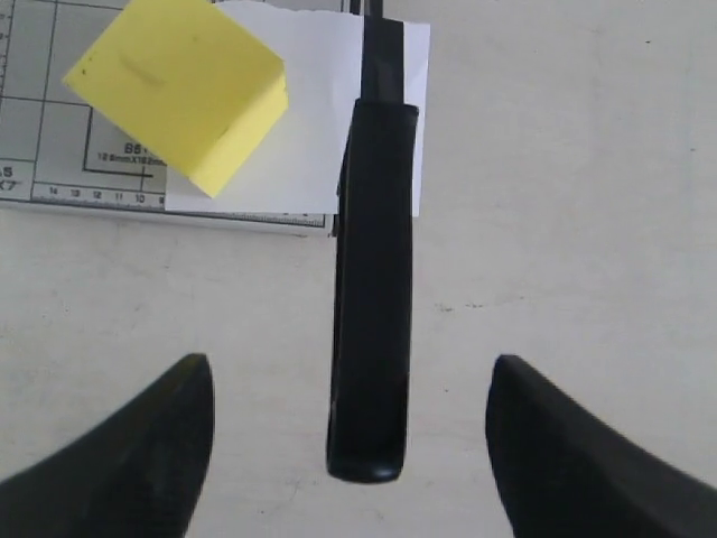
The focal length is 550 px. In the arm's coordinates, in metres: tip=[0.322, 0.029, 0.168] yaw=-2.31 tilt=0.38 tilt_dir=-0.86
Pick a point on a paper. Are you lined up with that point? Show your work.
Paper: at (319, 44)
Where the gripper would land: (349, 382)
Offset right in the image: about -0.008 m
Offset up in the image: about 0.138 m
Image right, in the arm's axes = (cos(yaw), sin(yaw)) = (cos(-2.31), sin(-2.31)) = (-0.674, -0.739)
Image up, in the arm's axes = (-sin(yaw), cos(yaw)) = (0.739, -0.674)
Move = offset right * image right + offset up * image up = -0.008 * (-0.674, -0.739) + 0.138 * (0.739, -0.674) = (0.107, -0.087) m
New position = tip + move = (0.322, 0.029) + (0.107, -0.087) = (0.429, -0.058) m
Distance to move = sqrt(0.107^2 + (-0.087)^2) = 0.138 m
Lined up (within 0.02 m)? 0.138 >= 0.02, so no
